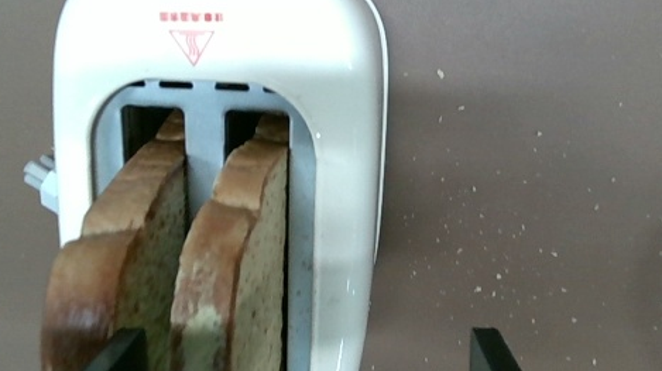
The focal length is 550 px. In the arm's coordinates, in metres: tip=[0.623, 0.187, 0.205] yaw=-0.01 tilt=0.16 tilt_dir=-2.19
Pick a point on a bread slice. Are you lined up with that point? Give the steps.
Bread slice: pixel (229, 289)
Where the gripper would land: (331, 262)
Gap right in the picture ≈ -0.019 m
Gap up in the picture ≈ 0.024 m (measured parallel to the ground, though from here the point appears below the landing spot)
Picture right, in the arm's axes = (cos(yaw), sin(yaw)) = (cos(-0.01), sin(-0.01)) = (1.000, -0.010)
Picture up, in the arm's axes = (-sin(yaw), cos(yaw)) = (0.010, 1.000)
Move = gap right · picture right + gap up · picture up = -0.019 · (1.000, -0.010) + 0.024 · (0.010, 1.000) = (-0.019, 0.024) m
New position = tip + move = (0.623, 0.187) + (-0.019, 0.024) = (0.604, 0.211) m
Length of the move = √((-0.019)² + 0.024²) = 0.031 m
Lined up (within 0.02 m)? 0.031 ≥ 0.02, so no
